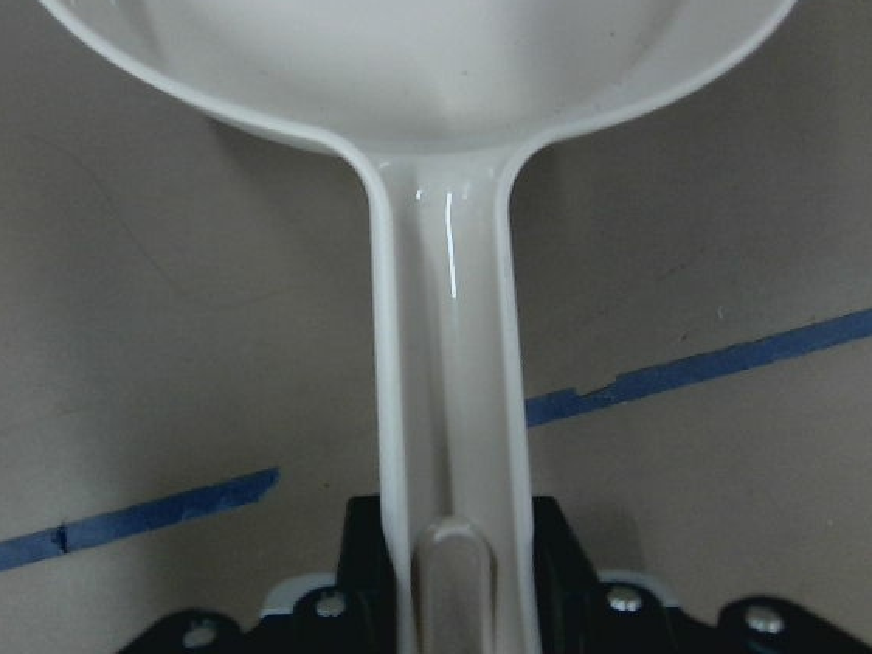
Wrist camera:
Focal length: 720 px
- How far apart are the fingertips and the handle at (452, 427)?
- approximately 1.2 in
